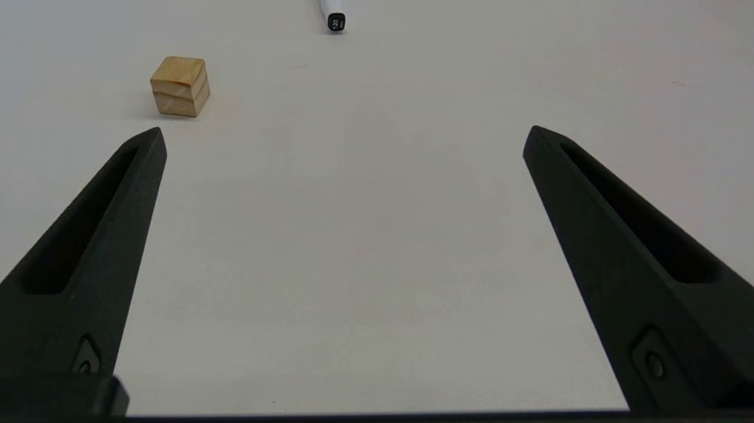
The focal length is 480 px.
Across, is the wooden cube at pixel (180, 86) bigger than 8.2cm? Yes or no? No.
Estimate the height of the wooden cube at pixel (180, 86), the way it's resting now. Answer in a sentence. As it sits, the wooden cube at pixel (180, 86) is 2.4cm tall.
